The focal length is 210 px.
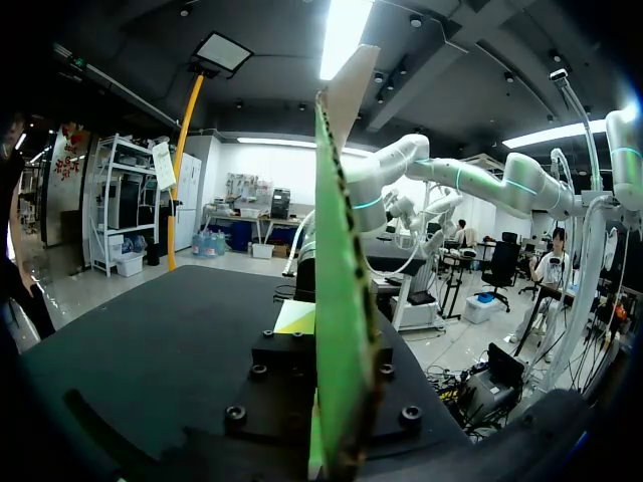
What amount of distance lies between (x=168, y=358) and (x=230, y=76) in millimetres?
1345

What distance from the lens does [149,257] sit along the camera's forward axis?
2420mm

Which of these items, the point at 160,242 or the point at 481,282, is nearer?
the point at 160,242

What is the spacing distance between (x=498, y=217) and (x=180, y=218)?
7.899 m

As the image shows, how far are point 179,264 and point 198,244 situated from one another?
63.9 centimetres

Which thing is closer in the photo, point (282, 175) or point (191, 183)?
point (191, 183)

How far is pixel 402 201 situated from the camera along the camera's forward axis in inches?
56.06

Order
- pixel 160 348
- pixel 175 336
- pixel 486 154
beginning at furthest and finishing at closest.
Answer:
1. pixel 486 154
2. pixel 175 336
3. pixel 160 348

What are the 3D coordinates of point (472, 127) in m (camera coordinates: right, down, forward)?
(3.204, -2.324, 3.268)

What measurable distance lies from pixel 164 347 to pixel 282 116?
4929 millimetres

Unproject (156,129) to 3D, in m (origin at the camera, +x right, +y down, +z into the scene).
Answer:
(-3.436, -2.192, 2.938)

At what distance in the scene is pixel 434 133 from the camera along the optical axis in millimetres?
4222

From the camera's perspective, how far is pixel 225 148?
447.1 centimetres

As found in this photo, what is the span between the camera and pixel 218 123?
4.099 meters

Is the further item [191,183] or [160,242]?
[191,183]

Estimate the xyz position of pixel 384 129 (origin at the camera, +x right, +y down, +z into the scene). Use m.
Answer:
(1.429, -2.488, 4.379)

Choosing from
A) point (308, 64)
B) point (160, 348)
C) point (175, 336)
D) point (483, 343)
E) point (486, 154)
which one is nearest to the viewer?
point (160, 348)

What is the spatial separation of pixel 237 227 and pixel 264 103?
285.7cm

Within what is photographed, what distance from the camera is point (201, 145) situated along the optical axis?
3982mm

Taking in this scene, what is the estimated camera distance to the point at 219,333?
0.333 meters

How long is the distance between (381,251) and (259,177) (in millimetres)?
3819

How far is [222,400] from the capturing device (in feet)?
0.606

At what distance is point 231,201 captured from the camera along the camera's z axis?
14.790 feet
